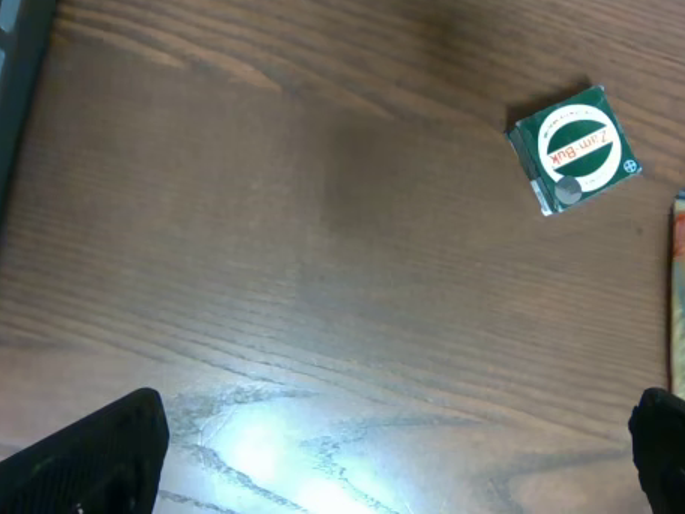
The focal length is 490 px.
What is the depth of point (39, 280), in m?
0.288
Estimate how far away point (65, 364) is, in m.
0.287
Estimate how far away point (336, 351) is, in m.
0.305
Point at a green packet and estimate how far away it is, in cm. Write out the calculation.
Location: (568, 141)
Endpoints: (526, 172), (620, 127)
Apparent size = √((620 - 526)² + (172 - 127)²) = 104 px
Physical size ≈ 6.5 cm
Depth = focal length · physical size / apparent size = 490 · 6.5 / 104 = 30.6 cm
